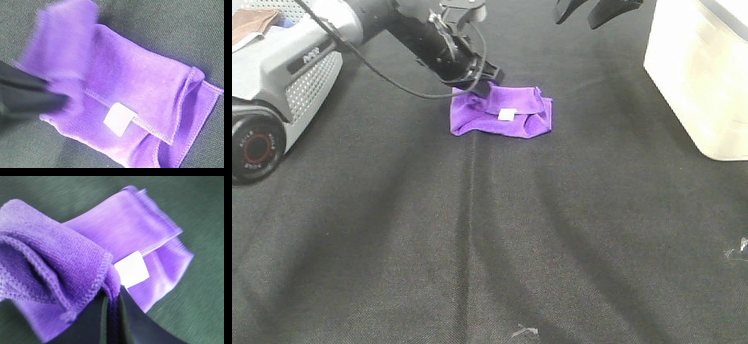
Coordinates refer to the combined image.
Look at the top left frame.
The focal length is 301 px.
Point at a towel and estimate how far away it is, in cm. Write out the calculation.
Pixel: (134, 111)
Endpoints: (77, 138), (137, 44)
Span in the image = sqrt((137 - 77)^2 + (138 - 44)^2) = 112 px
Real span ≈ 11.4 cm
Depth = focal length * real span / span in the image = 301 * 11.4 / 112 = 30.6 cm
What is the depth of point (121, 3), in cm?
33.5
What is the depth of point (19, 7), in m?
0.374
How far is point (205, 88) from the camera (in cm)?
29.4
